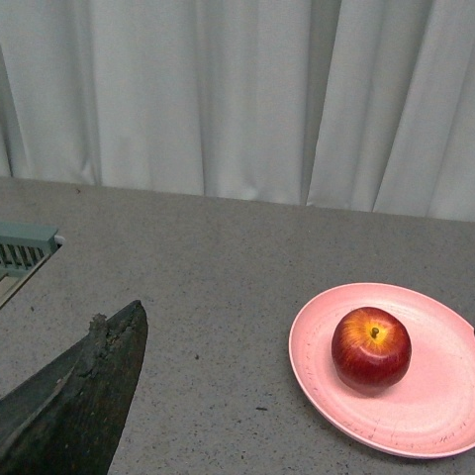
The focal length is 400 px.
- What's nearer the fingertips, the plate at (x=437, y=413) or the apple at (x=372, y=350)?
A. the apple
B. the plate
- A. the apple
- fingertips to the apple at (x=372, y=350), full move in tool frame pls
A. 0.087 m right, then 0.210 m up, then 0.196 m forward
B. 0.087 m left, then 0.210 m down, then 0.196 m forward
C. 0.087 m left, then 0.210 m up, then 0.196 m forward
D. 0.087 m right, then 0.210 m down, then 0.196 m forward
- D. 0.087 m right, then 0.210 m down, then 0.196 m forward
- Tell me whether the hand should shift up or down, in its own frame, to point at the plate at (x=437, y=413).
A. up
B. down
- B. down
